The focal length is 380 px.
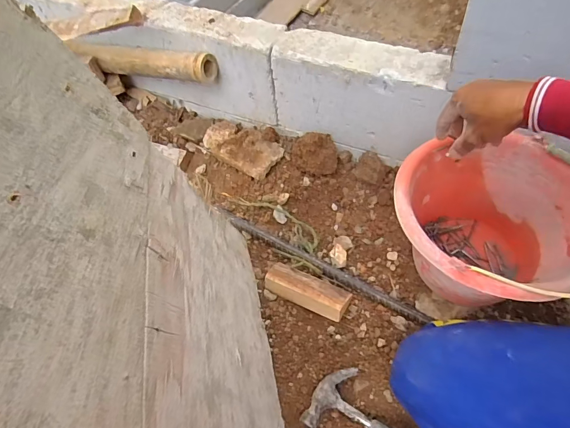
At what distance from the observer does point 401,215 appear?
0.543 meters

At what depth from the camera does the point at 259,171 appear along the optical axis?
849 millimetres

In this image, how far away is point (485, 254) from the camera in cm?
69.1

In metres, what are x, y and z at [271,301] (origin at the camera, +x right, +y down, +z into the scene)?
(-0.023, 0.156, 0.678)

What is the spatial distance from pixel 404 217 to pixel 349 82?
11.95 inches

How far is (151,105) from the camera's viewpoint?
3.281 feet

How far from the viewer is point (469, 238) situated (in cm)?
70.9

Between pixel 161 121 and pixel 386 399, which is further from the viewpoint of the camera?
pixel 161 121

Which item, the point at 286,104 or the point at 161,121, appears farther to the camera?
the point at 161,121

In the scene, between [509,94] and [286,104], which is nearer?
[509,94]

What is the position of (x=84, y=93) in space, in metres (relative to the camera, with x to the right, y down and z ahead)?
(-0.209, -0.126, 0.406)

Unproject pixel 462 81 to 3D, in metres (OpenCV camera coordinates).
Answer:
(0.290, -0.215, 0.602)

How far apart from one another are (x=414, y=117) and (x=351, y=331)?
16.37 inches

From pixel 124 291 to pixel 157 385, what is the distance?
3.46 inches

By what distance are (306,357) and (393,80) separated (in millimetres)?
503

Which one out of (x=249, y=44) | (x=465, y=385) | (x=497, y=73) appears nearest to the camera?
(x=465, y=385)

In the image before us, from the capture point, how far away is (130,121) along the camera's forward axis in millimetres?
474

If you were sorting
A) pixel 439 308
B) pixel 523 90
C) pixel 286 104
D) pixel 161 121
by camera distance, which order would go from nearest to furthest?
pixel 523 90, pixel 439 308, pixel 286 104, pixel 161 121

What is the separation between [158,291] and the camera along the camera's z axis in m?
0.399

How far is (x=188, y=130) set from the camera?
93.6cm

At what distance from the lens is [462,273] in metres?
0.480

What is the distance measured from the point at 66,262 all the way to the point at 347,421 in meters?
0.470

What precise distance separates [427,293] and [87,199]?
56.8 cm
